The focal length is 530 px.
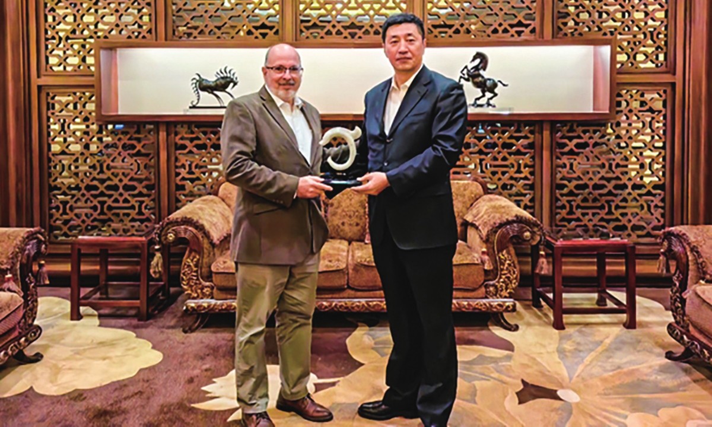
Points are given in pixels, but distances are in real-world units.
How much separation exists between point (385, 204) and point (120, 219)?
3119 mm

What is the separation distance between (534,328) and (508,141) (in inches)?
62.5

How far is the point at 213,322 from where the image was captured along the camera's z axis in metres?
3.47

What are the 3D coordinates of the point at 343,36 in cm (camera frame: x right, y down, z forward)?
(-10, -142, 424)

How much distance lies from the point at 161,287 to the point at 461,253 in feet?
7.05

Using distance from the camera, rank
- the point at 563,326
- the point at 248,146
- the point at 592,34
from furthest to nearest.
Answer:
the point at 592,34, the point at 563,326, the point at 248,146

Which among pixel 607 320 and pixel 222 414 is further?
pixel 607 320

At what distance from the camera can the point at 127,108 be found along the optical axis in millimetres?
4266

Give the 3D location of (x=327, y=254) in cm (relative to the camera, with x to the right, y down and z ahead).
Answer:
(-18, 27, 341)

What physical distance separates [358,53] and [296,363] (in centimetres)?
279

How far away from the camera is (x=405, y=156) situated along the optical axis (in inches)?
77.0

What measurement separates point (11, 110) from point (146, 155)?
107 cm

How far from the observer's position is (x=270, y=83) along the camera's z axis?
2.04 m

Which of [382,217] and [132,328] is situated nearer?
[382,217]

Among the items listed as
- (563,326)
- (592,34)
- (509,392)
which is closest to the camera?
(509,392)

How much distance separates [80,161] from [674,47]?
16.0ft

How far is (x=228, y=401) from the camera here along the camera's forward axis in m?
2.35

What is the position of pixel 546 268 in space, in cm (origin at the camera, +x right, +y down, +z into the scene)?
(119, 35, 331)

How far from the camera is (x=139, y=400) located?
7.72ft

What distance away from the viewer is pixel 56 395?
2406mm

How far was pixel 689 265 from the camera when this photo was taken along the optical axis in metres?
2.75

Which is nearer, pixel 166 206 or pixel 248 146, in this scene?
pixel 248 146

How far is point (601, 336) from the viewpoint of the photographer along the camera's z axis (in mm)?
3172
